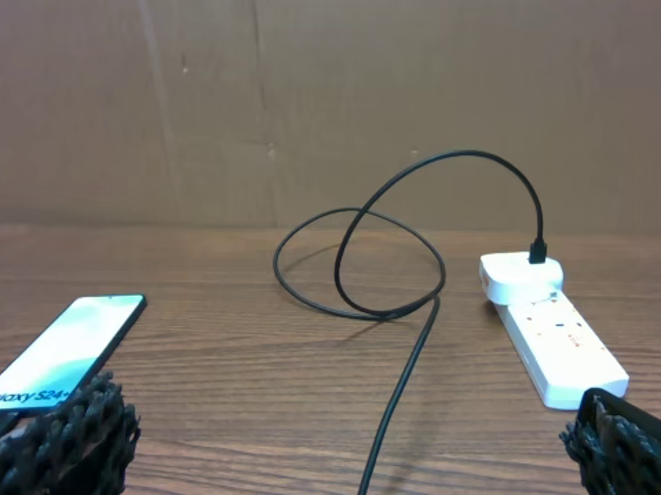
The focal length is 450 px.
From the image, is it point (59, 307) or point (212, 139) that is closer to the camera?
point (59, 307)

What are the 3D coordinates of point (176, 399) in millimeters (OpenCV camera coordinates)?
(-119, 119, 357)

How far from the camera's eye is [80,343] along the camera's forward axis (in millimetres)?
416

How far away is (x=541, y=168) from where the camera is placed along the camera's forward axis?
0.565 metres

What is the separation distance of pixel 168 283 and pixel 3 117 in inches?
15.02

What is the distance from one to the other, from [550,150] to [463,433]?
0.402 meters

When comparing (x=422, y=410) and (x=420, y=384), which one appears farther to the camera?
(x=420, y=384)

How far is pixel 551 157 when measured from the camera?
557mm

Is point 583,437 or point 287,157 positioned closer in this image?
point 583,437

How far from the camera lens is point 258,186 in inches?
25.16

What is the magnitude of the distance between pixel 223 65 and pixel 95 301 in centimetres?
32.1

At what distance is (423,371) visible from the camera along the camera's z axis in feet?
1.196

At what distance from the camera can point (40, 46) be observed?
0.601 m

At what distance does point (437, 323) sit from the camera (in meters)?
0.424

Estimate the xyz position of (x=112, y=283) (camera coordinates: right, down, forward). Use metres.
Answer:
(-0.249, 0.042, 0.529)

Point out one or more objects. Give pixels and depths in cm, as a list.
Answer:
- small elongated white power strip (572, 360): 32.7 cm

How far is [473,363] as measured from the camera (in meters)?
0.371

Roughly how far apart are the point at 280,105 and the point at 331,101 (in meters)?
0.067
